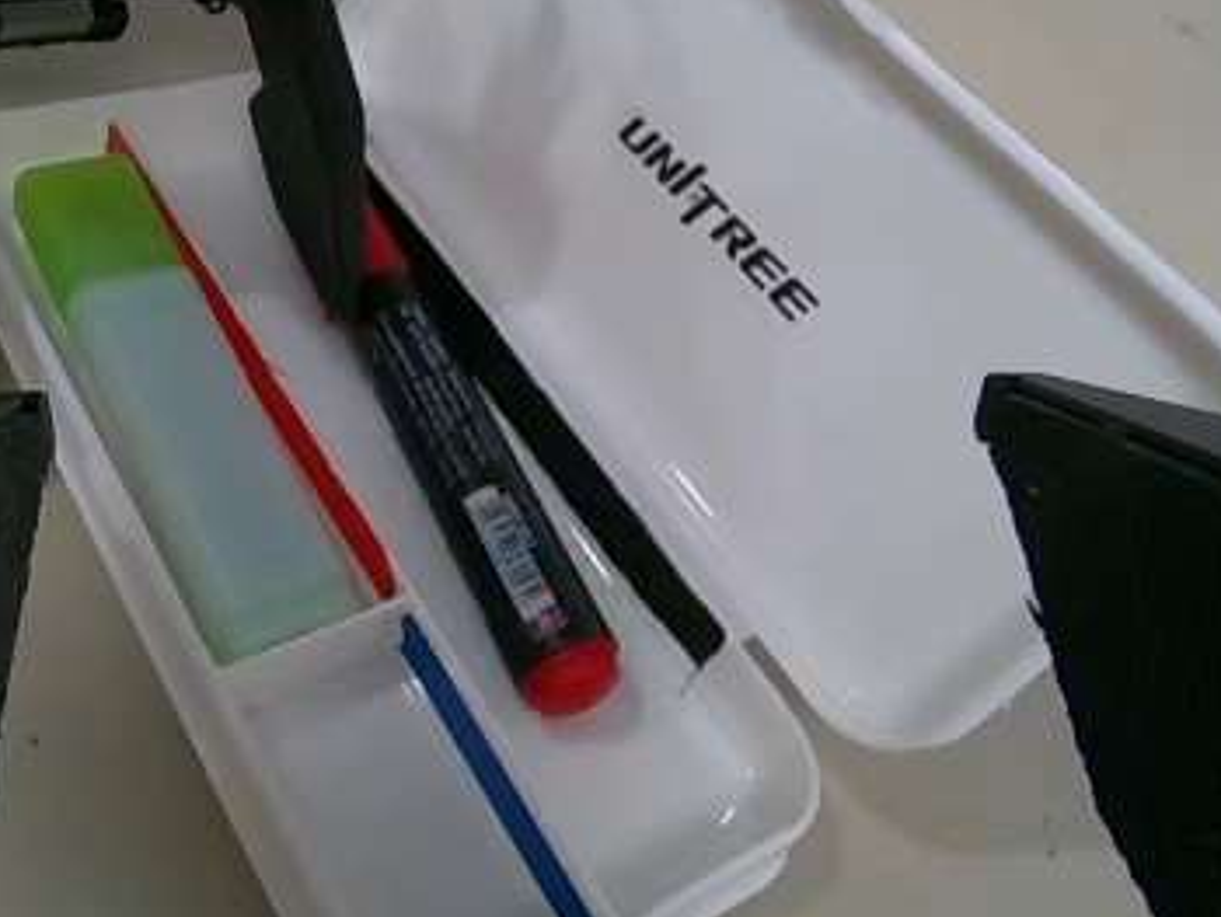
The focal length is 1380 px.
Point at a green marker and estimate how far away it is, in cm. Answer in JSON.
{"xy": [231, 514], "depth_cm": 23.7}
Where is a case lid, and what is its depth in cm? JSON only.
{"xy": [734, 217], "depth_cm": 26.6}
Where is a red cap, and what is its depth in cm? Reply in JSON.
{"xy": [573, 678], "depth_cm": 23.5}
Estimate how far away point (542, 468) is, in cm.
27.5
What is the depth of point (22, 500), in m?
0.098
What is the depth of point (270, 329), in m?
0.286
